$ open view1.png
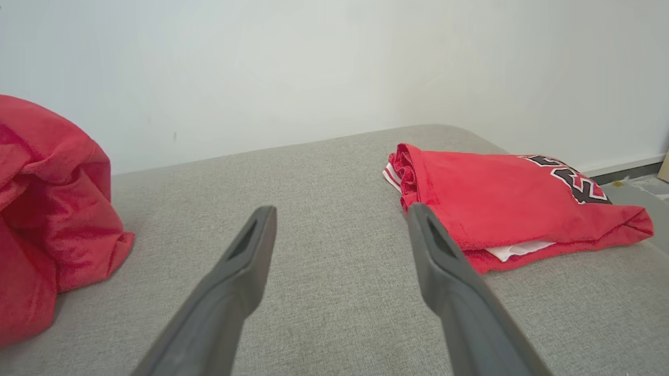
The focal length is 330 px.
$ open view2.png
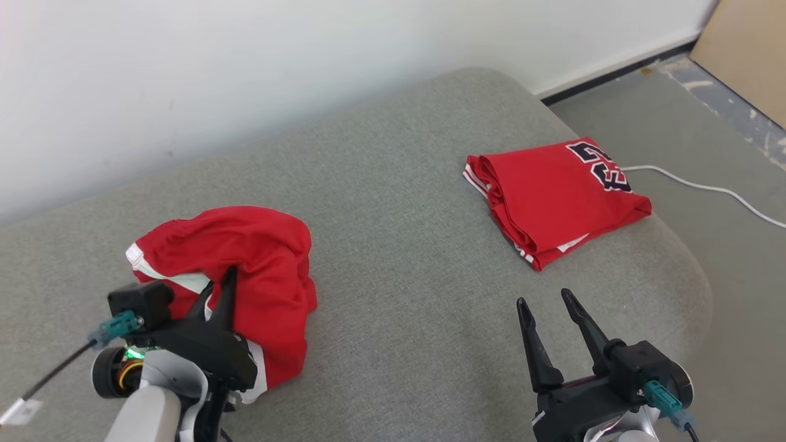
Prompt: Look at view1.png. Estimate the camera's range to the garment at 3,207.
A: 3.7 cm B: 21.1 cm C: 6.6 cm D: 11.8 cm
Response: B

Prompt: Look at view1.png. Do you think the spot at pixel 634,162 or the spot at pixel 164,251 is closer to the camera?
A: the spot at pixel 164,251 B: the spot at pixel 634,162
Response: A

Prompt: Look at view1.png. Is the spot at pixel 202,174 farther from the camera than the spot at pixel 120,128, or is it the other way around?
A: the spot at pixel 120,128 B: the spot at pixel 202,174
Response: A

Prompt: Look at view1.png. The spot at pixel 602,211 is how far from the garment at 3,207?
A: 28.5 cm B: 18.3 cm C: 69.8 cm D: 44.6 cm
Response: D

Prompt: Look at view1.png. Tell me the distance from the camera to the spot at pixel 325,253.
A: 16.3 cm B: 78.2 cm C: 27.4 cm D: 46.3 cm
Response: C

